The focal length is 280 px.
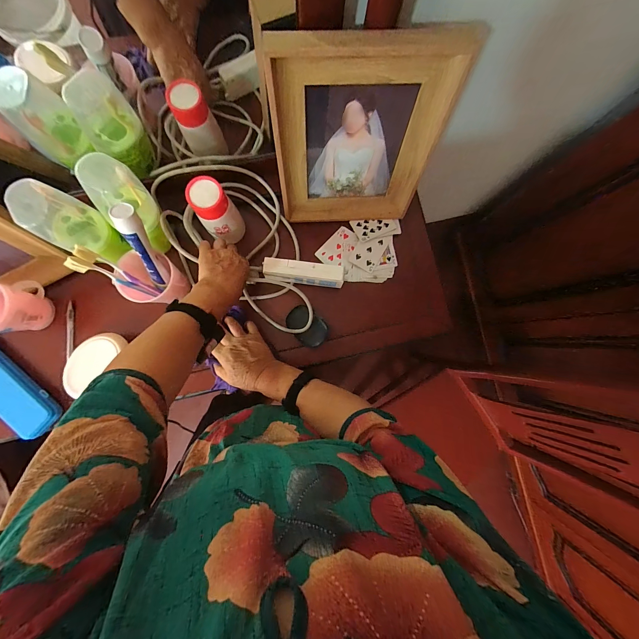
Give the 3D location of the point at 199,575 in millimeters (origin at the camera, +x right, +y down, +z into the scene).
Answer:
(-81, 172, 192)

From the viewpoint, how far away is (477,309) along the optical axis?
1.247m

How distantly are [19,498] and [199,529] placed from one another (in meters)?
0.139

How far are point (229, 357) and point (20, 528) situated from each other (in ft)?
1.057

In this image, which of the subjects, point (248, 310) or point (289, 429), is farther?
point (248, 310)

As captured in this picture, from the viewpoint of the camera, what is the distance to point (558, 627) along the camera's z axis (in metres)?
0.176

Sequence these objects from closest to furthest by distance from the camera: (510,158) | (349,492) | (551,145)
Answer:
(349,492) < (551,145) < (510,158)

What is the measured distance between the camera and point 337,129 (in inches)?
16.93

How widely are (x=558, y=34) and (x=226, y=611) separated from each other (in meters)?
1.313

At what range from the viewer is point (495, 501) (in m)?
1.299

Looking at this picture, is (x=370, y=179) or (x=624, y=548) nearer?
(x=370, y=179)

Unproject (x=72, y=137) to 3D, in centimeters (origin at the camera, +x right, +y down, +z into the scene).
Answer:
(-42.4, -31.3, 48.7)

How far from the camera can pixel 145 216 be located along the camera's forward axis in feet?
1.538

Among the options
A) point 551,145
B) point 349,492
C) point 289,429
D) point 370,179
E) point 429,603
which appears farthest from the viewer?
point 551,145

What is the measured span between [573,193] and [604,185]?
87 millimetres

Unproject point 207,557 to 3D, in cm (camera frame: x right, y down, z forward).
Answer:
(-7.9, 16.8, 20.1)

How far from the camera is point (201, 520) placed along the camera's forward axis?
0.227 metres

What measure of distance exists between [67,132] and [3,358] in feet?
1.442

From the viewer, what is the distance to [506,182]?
0.979 metres

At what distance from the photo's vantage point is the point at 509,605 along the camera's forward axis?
18.6 cm

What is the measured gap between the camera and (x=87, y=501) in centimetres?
21.3

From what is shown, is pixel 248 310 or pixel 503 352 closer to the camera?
pixel 248 310

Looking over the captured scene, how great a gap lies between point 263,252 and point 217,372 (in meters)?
0.257
